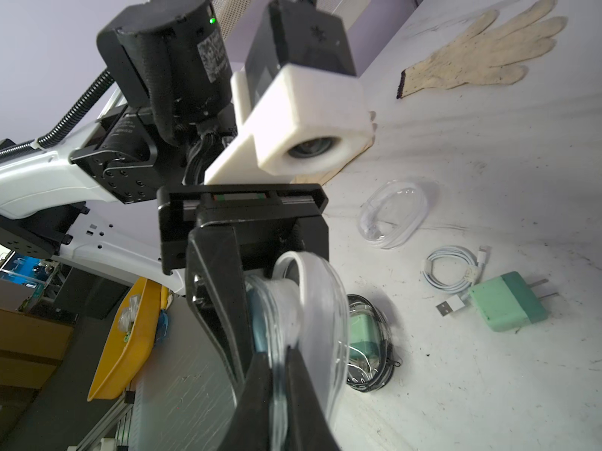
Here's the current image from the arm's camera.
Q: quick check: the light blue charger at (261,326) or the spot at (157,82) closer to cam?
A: light blue charger at (261,326)
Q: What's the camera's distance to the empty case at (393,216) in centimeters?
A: 40.8
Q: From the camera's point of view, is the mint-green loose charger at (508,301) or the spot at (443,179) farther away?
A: spot at (443,179)
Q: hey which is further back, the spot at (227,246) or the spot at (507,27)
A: spot at (507,27)
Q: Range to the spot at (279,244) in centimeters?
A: 15.7
